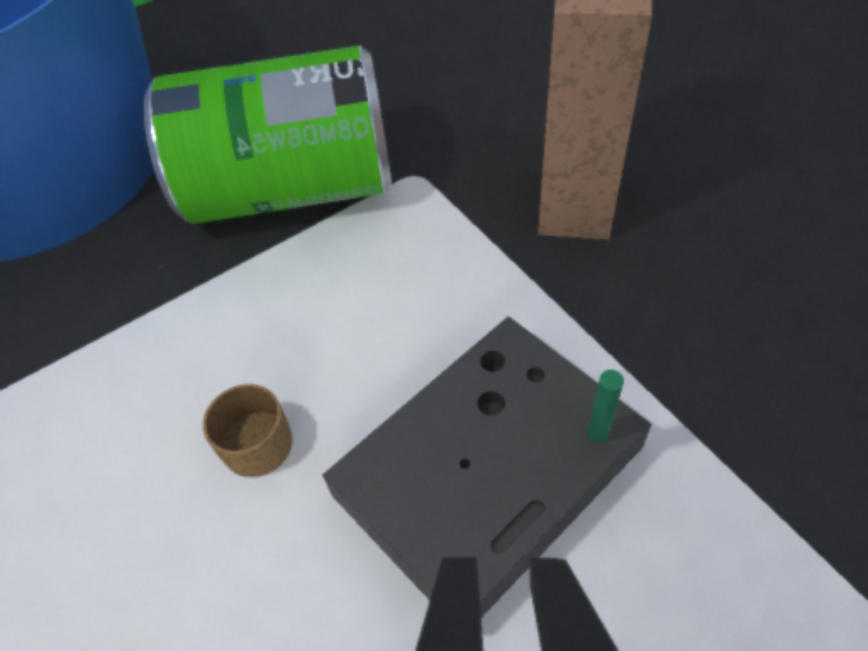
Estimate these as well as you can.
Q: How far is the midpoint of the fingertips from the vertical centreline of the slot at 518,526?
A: 2.2 inches
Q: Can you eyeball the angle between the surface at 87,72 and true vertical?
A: 8°
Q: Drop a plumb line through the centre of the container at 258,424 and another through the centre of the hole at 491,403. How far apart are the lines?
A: 4.0 inches
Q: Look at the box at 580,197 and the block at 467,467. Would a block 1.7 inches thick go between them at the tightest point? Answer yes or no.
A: yes
